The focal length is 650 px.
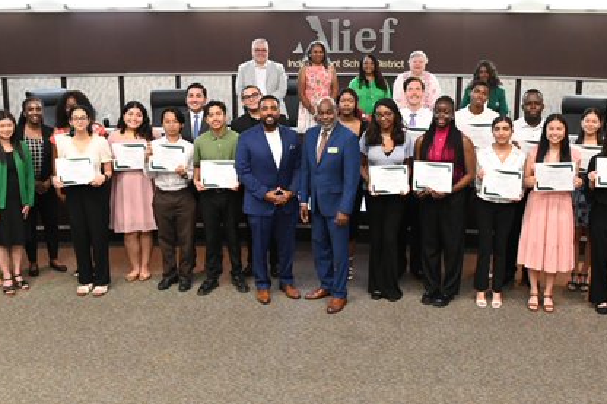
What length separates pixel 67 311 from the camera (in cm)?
538

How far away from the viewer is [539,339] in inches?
191

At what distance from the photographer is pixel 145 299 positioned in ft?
18.4

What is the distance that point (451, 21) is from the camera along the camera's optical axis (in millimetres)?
11253

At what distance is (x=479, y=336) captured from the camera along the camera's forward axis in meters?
4.89

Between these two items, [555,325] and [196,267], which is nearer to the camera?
[555,325]

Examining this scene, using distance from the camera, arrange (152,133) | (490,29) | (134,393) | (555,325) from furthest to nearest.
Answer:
(490,29) > (152,133) > (555,325) > (134,393)

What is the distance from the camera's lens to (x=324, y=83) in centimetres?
689

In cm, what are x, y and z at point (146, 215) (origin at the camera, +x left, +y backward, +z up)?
(143, -594, -12)

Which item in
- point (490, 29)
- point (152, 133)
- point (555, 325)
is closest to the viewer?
point (555, 325)

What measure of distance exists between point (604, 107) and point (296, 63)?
5.70 meters

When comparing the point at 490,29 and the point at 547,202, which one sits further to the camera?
the point at 490,29

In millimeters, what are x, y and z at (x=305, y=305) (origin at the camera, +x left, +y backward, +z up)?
(-20, -5452, -862)

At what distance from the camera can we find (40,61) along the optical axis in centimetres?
1159

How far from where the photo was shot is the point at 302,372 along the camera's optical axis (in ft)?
14.3

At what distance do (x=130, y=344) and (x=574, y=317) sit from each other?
3467 millimetres

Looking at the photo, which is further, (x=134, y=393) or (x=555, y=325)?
(x=555, y=325)

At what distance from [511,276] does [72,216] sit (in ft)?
12.9

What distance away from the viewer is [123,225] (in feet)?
19.5

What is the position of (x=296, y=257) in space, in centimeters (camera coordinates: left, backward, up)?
(7, -673, -57)

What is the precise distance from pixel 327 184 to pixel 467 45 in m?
7.21

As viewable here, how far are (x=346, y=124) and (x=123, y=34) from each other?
755 cm

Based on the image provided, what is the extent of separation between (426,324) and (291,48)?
757cm
